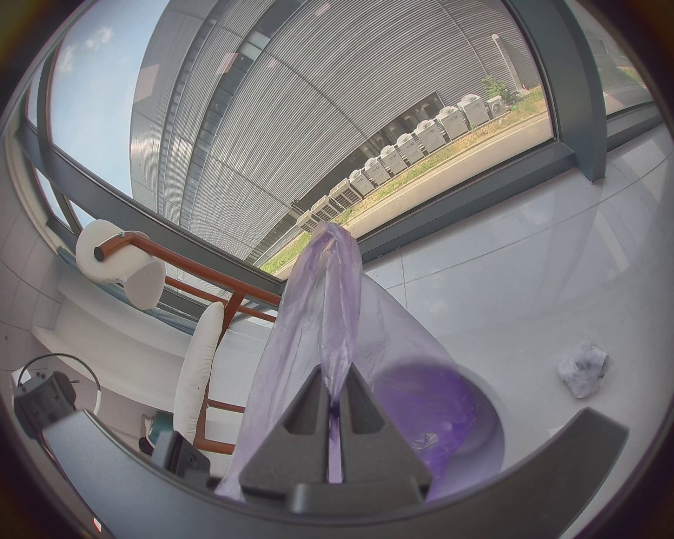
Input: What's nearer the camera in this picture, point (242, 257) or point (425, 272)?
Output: point (425, 272)
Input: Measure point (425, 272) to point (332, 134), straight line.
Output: 45.9cm
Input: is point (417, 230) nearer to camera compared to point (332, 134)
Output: no
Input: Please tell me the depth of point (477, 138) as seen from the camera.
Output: 34.8cm
